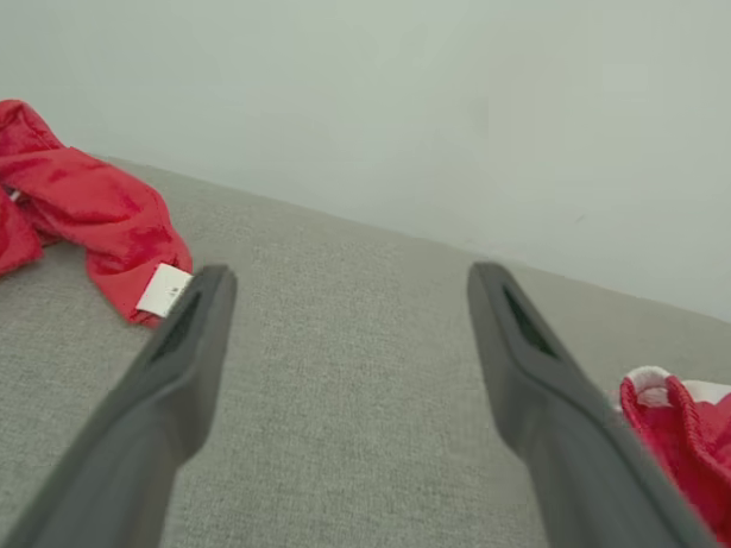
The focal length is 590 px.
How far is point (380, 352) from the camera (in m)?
0.300
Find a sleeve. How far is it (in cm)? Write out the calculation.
Position in the image: (90, 207)
Endpoints: (54, 236), (119, 170)
Apparent size = √((119 - 54)² + (236 - 170)²) = 93 px
Actual size ≈ 4.5 cm
Distance = focal length × actual size / apparent size = 590 × 4.5 / 93 = 28.5 cm
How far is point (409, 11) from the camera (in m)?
0.582
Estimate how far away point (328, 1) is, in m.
0.580
